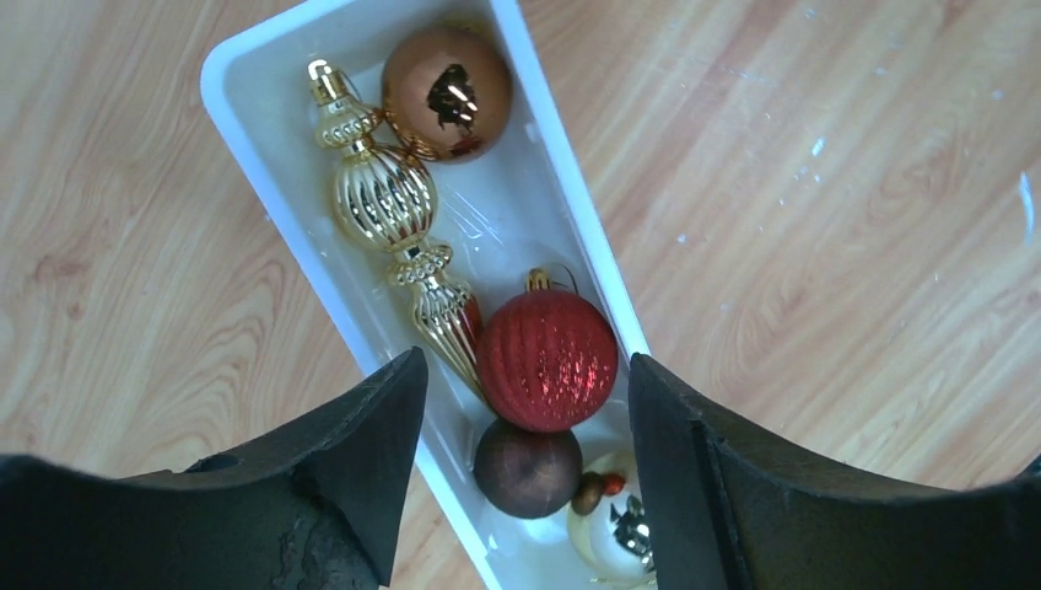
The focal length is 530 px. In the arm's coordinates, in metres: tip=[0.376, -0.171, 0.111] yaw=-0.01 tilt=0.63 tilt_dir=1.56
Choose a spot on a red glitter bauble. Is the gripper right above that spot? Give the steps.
Red glitter bauble: at (548, 347)
Where the gripper would land: (525, 308)
Offset right in the image ≈ 0.008 m
Offset up in the image ≈ -0.013 m
Image right, in the arm's axes = (cos(yaw), sin(yaw)) = (cos(-0.01), sin(-0.01)) = (1.000, -0.010)
Image up, in the arm's axes = (-sin(yaw), cos(yaw)) = (0.010, 1.000)
Move = offset right × image right + offset up × image up = 0.008 × (1.000, -0.010) + (-0.013) × (0.010, 1.000) = (0.008, -0.013) m
Target = tip + move = (0.376, -0.171) + (0.008, -0.013) = (0.384, -0.184) m
Length of the move = √(0.008² + (-0.013)²) = 0.015 m
Lined up (within 0.02 m)? 0.015 < 0.02, so yes
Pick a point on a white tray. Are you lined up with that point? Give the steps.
White tray: at (518, 221)
Where the gripper would land: (525, 308)
Offset right in the image ≈ -0.004 m
Offset up in the image ≈ 0.029 m
Image right, in the arm's axes = (cos(yaw), sin(yaw)) = (cos(-0.01), sin(-0.01)) = (1.000, -0.010)
Image up, in the arm's axes = (-sin(yaw), cos(yaw)) = (0.010, 1.000)
Move = offset right × image right + offset up × image up = -0.004 × (1.000, -0.010) + 0.029 × (0.010, 1.000) = (-0.004, 0.029) m
Target = tip + move = (0.376, -0.171) + (-0.004, 0.029) = (0.372, -0.142) m
Length of the move = √((-0.004)² + 0.029²) = 0.029 m
Lined up (within 0.02 m)? 0.029 ≥ 0.02, so no
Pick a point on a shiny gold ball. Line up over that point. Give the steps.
Shiny gold ball: at (446, 73)
Where the gripper would land: (525, 308)
Offset right in the image ≈ -0.028 m
Offset up in the image ≈ 0.083 m
Image right, in the arm's axes = (cos(yaw), sin(yaw)) = (cos(-0.01), sin(-0.01)) = (1.000, -0.010)
Image up, in the arm's axes = (-sin(yaw), cos(yaw)) = (0.010, 1.000)
Move = offset right × image right + offset up × image up = -0.028 × (1.000, -0.010) + 0.083 × (0.010, 1.000) = (-0.027, 0.083) m
Target = tip + move = (0.376, -0.171) + (-0.027, 0.083) = (0.349, -0.088) m
Length of the move = √((-0.027)² + 0.083²) = 0.087 m
Lined up already (within 0.02 m)? 0.087 ≥ 0.02, so no
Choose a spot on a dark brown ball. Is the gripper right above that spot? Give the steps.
Dark brown ball: at (526, 461)
Where the gripper would land: (525, 308)
Offset right in the image ≈ 0.001 m
Offset up in the image ≈ -0.067 m
Image right, in the arm's axes = (cos(yaw), sin(yaw)) = (cos(-0.01), sin(-0.01)) = (1.000, -0.010)
Image up, in the arm's axes = (-sin(yaw), cos(yaw)) = (0.010, 1.000)
Move = offset right × image right + offset up × image up = 0.001 × (1.000, -0.010) + (-0.067) × (0.010, 1.000) = (0.000, -0.067) m
Target = tip + move = (0.376, -0.171) + (0.000, -0.067) = (0.376, -0.238) m
Length of the move = √(0.000² + (-0.067)²) = 0.067 m
Lined up (within 0.02 m)? 0.067 ≥ 0.02, so no
